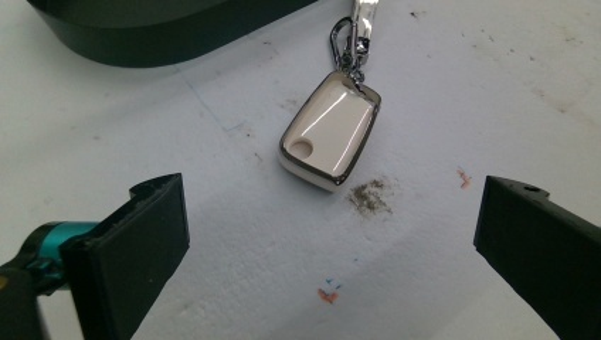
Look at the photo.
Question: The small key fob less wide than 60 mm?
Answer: yes

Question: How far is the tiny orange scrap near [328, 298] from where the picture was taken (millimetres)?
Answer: ~142 mm

